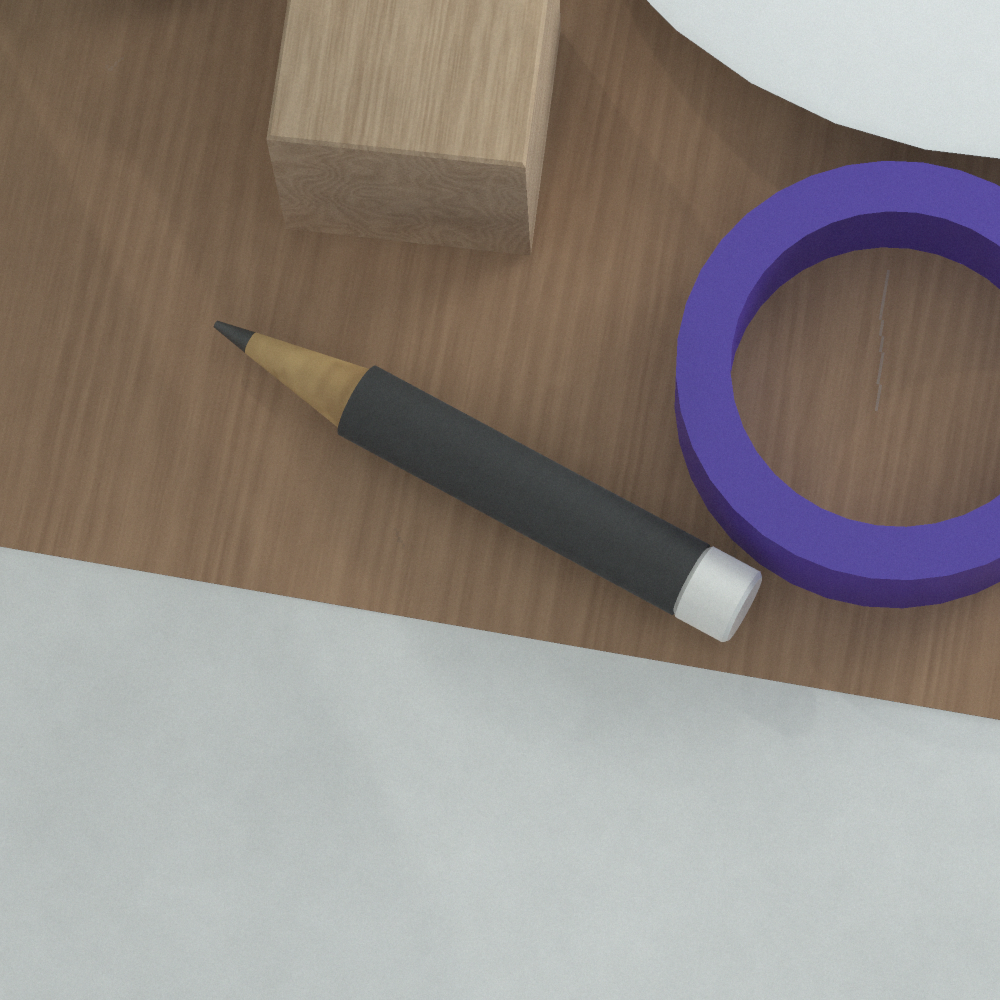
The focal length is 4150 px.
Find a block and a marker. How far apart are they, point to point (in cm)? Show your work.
Block: pixel (414, 119), depth: about 93.1 cm
Marker: pixel (515, 485), depth: about 94.7 cm
Difference in the image plane: about 8.5 cm
Depth difference = 94.7 - 93.1 = 1.6 cm
Total distance = sqrt(difference in the image plane^2 + depth difference^2) = sqrt(8.5^2 + 1.6^2) = 8.6 cm
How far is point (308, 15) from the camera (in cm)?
93.9
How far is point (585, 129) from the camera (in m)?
0.992
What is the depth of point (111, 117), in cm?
99.6
